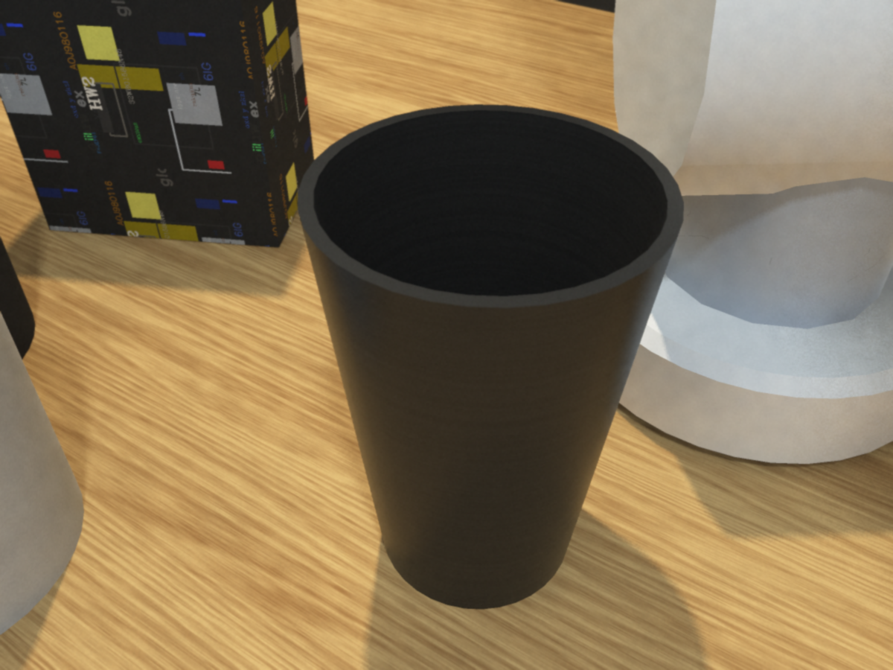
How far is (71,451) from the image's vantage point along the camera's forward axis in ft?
0.822

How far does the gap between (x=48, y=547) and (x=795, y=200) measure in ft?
0.696

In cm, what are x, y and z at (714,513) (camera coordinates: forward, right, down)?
(23.3, 7.6, 5.0)

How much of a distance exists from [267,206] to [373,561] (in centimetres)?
15.6

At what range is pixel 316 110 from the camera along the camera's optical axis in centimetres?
42.6

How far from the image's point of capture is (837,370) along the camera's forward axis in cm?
22.7

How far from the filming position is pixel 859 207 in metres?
0.214

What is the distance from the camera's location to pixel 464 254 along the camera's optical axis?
206 millimetres

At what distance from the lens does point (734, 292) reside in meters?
0.240

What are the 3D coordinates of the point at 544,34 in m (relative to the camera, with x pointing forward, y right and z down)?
(0.505, 0.060, -0.184)

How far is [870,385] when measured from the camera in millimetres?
226

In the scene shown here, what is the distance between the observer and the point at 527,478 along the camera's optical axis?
0.169 metres

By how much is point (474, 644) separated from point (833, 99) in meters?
0.152

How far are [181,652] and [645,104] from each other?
18.5cm

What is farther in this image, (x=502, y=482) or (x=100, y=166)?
(x=100, y=166)

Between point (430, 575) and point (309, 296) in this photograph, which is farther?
point (309, 296)

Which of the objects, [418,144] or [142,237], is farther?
[142,237]

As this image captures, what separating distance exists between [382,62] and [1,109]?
202 millimetres

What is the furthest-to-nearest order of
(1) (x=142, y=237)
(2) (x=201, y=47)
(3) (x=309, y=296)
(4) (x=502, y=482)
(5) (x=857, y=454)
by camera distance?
(1) (x=142, y=237)
(3) (x=309, y=296)
(2) (x=201, y=47)
(5) (x=857, y=454)
(4) (x=502, y=482)

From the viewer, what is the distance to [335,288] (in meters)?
0.148

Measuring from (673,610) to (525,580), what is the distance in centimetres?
4.0

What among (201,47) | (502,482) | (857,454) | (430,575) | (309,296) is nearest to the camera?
(502,482)

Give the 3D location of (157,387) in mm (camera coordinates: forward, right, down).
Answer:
(271, -95, 17)
